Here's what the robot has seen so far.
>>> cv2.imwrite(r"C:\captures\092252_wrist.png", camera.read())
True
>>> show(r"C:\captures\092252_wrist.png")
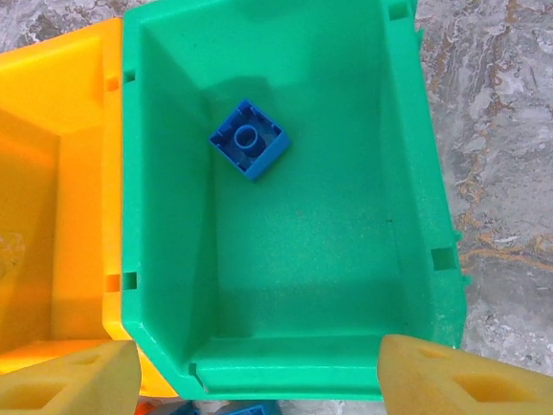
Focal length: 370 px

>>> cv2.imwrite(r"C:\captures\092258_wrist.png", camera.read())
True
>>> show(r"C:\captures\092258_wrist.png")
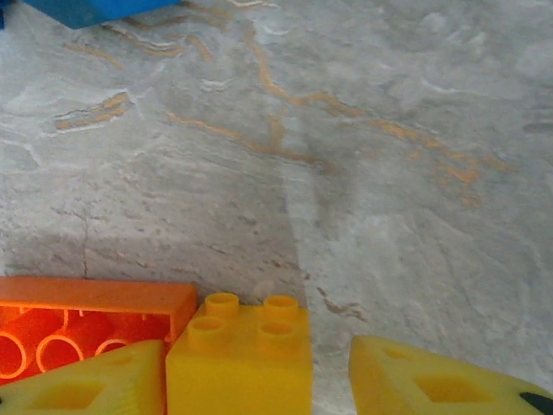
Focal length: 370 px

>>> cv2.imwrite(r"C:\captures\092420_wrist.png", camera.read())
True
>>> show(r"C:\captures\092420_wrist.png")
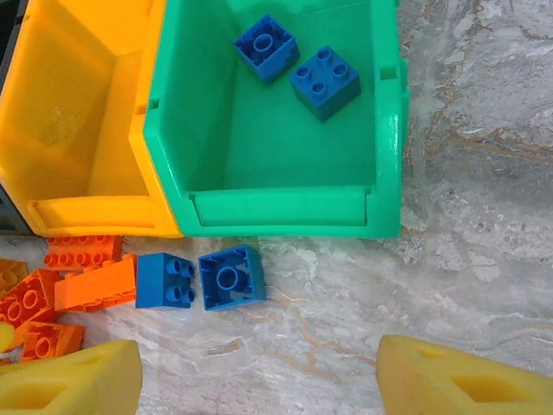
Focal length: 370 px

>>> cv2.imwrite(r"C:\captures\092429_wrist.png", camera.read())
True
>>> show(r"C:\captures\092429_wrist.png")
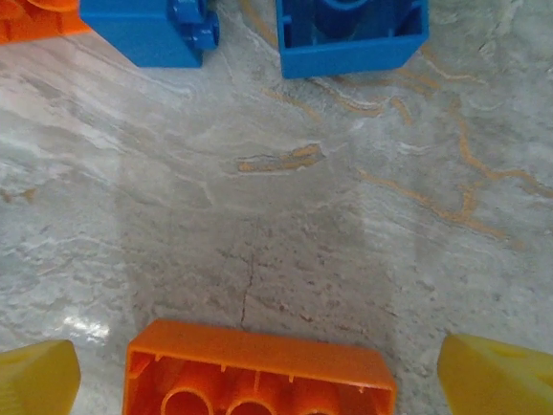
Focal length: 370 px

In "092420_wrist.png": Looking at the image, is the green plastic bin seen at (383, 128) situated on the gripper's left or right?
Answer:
right
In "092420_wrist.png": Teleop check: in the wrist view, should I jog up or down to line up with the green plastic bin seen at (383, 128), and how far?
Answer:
39 millimetres up
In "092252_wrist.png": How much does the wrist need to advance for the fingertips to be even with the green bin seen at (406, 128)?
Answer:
56 millimetres
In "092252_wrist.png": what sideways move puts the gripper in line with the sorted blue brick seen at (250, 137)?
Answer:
3 millimetres left
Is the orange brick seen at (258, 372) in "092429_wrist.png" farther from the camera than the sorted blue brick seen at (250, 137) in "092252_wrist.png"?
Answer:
no
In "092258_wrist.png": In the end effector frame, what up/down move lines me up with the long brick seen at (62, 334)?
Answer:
3 millimetres up
